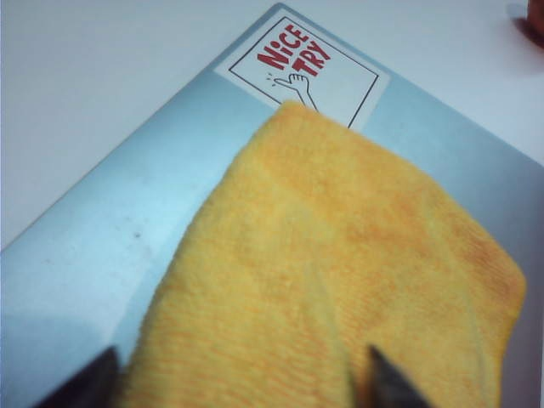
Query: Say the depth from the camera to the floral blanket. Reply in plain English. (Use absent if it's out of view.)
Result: absent
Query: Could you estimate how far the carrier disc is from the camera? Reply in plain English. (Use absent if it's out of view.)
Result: absent
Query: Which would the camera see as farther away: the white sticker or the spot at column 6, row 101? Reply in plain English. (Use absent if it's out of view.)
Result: It would be the white sticker.
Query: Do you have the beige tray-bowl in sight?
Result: No
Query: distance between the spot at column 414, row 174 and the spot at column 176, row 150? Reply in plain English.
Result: It comes to 11.4 cm.
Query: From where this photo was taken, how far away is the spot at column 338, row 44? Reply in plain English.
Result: Somewhere near 27.0 cm.
